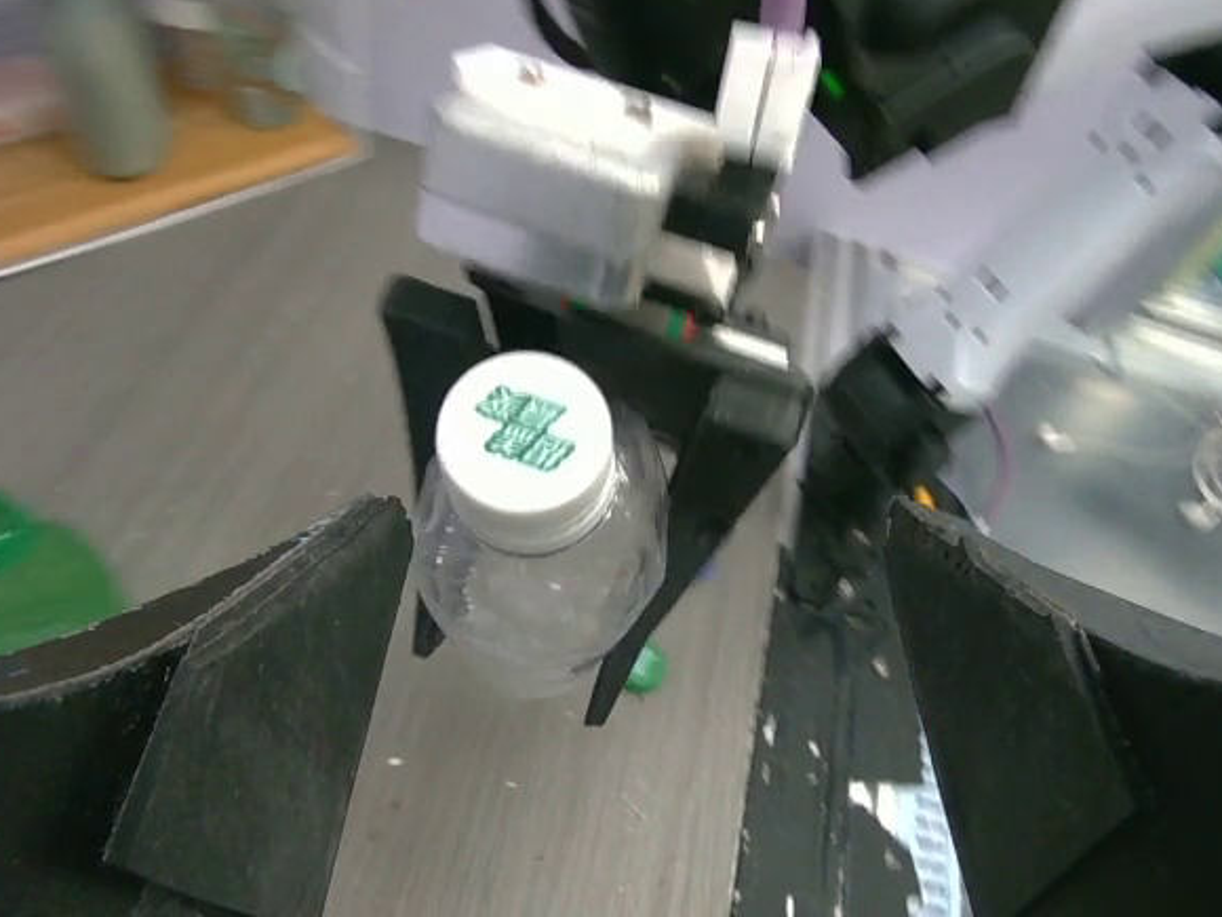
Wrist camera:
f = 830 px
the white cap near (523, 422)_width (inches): 1.1
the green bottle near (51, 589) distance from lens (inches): 13.3
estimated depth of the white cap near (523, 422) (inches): 5.4
